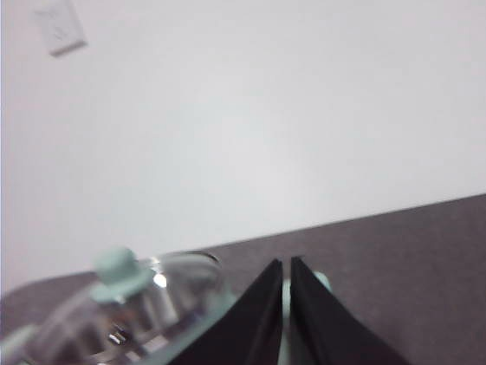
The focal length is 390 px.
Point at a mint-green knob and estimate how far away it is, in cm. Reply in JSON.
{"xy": [124, 278], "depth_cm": 31.4}
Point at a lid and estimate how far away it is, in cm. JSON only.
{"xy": [143, 303], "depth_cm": 32.0}
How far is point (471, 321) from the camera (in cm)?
40.4
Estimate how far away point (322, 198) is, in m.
0.79
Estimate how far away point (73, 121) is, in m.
0.86
